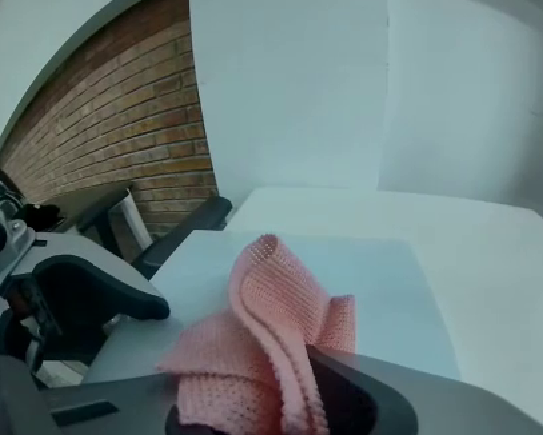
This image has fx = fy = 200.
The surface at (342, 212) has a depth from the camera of 362 millimeters.
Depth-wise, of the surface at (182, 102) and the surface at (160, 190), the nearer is the surface at (182, 102).
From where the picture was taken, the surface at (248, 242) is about 205 millimeters away.
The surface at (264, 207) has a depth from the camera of 412 millimeters.
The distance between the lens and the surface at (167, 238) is 403 millimeters.
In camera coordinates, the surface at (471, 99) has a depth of 368 millimeters.
